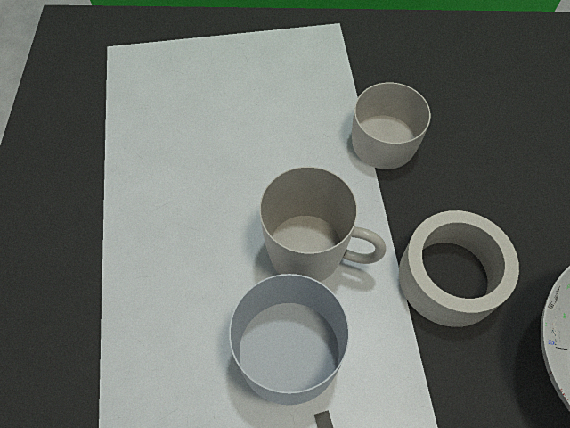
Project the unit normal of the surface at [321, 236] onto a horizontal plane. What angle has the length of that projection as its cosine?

90 degrees.

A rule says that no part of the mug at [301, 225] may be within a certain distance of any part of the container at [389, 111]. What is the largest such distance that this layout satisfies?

8 centimeters.

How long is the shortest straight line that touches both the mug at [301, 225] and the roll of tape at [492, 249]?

2 centimeters.

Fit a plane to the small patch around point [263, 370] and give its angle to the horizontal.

0 degrees.

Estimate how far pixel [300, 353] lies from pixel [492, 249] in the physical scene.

21 centimeters.

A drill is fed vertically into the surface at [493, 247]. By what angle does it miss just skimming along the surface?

1 degree.

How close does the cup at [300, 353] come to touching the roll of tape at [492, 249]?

8 centimeters.

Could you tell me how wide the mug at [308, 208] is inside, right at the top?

8 centimeters.

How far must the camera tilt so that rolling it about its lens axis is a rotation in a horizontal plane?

27 degrees.

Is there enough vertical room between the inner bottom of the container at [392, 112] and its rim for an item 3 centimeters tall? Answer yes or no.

Yes.

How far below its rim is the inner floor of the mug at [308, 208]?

9 centimeters.

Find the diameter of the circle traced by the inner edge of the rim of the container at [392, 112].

8 centimeters.

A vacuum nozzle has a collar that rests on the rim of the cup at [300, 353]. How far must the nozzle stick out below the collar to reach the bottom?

7 centimeters.

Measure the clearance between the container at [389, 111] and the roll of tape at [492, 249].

8 centimeters.

